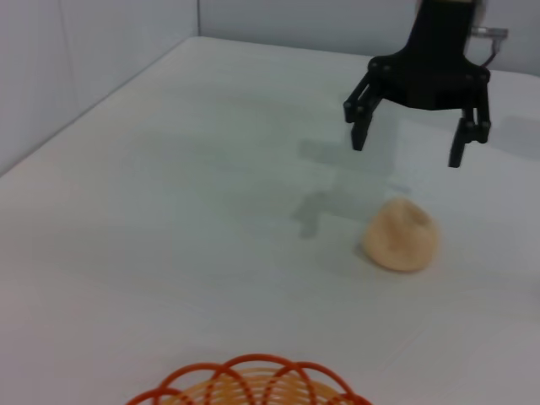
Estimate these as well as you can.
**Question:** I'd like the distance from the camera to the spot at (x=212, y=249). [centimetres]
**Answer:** about 42 cm

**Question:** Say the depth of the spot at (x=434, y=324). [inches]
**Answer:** about 15 in

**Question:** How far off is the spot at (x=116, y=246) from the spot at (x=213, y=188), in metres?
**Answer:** about 0.12 m

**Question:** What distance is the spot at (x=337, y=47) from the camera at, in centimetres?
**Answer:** about 87 cm

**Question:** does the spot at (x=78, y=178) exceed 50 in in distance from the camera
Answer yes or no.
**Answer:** no

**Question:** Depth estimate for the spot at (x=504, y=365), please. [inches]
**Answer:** about 14 in

